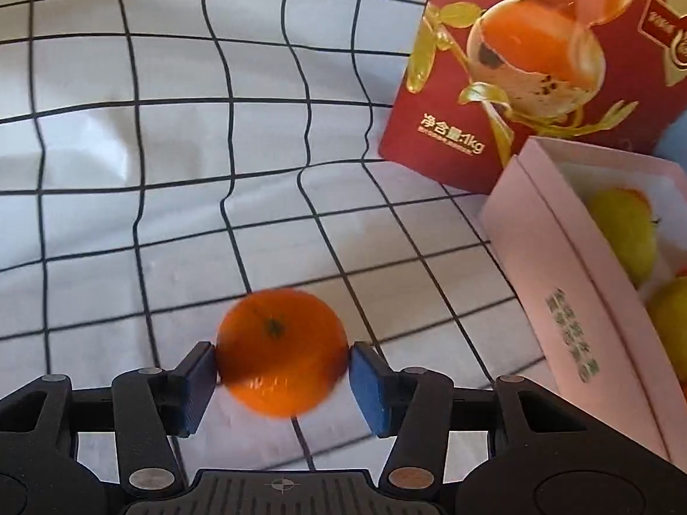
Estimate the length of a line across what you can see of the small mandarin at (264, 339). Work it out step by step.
True span: about 4.3 cm
Endpoints: (226, 312), (333, 389)
Apparent span = sqrt((333 - 226)^2 + (389 - 312)^2) = 132 px
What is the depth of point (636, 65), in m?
0.183
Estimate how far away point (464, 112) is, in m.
0.233
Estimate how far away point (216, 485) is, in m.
0.061
